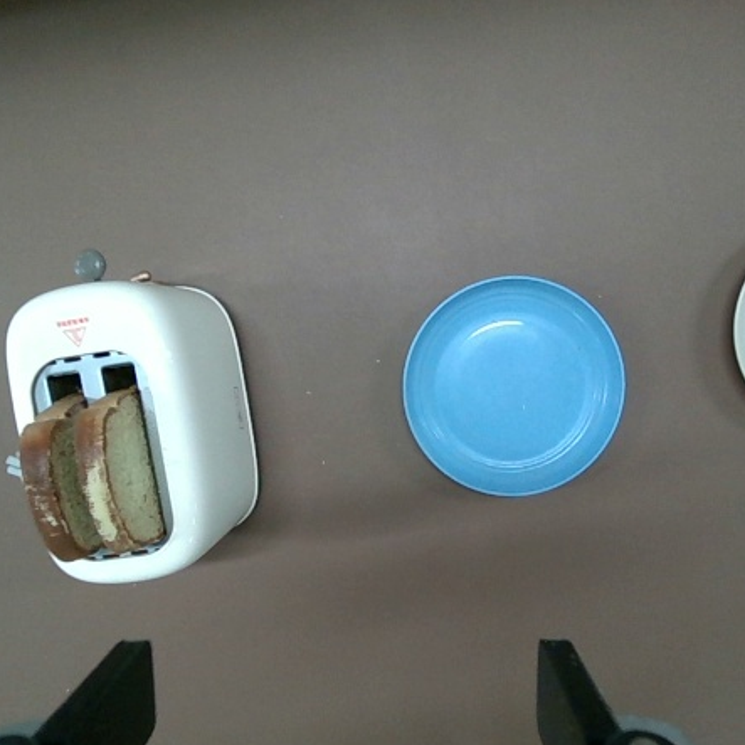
The left/right gap between the gripper fingers and the white toaster @ (x=93, y=340) measures 200mm to the left.
To center on the bread slice @ (x=120, y=488), the arm must translate left.
The white toaster @ (x=93, y=340) sits 460mm from the camera.
